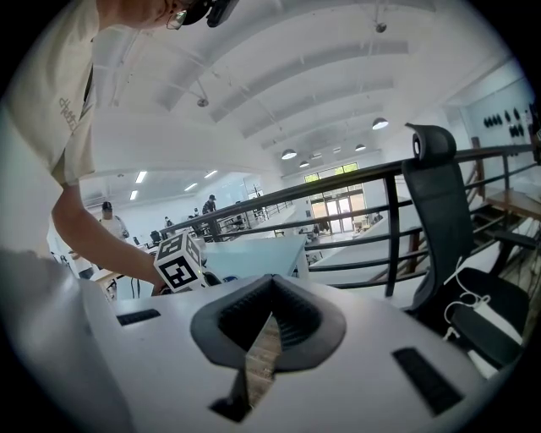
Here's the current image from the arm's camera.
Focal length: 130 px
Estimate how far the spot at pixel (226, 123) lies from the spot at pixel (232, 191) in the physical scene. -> It's about 273.3 cm.
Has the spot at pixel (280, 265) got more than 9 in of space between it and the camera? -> yes
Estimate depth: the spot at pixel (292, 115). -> Approximately 354.8 cm.
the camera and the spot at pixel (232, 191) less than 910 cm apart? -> yes
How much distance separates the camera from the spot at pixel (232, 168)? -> Approximately 390.7 cm.
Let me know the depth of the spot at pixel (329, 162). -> Its depth is about 546.4 cm.
